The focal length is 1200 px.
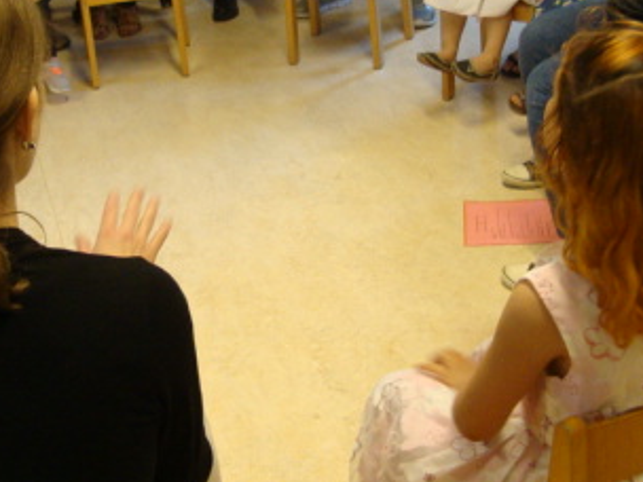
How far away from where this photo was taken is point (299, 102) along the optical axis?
374 centimetres

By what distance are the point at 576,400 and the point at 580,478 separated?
0.17 metres

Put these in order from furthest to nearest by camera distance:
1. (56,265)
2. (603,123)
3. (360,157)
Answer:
1. (360,157)
2. (603,123)
3. (56,265)

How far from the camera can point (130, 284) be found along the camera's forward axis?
1.08 meters

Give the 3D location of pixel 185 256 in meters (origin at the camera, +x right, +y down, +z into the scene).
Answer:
(-0.34, 0.04, 2.94)

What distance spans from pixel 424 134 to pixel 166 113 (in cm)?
85

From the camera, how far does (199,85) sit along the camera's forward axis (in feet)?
12.9

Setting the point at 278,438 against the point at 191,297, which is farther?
the point at 191,297

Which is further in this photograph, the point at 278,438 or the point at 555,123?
the point at 278,438

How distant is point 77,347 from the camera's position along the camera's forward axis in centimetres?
105

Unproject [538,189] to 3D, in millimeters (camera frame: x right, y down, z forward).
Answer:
(558, -136, 3127)

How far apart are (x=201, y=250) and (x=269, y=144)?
620 millimetres

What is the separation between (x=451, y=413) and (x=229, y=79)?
98.7 inches

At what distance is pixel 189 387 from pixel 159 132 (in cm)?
256

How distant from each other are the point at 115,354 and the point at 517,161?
234 cm

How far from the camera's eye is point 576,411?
1.49 m

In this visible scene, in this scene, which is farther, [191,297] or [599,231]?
[191,297]

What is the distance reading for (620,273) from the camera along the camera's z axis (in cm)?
136

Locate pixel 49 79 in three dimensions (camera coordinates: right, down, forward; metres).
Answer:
(-0.91, -0.54, 3.96)

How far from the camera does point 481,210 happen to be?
9.92 ft

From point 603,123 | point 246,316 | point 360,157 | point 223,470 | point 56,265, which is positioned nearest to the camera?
point 56,265

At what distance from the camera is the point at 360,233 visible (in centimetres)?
296

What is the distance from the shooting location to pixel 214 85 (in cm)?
393
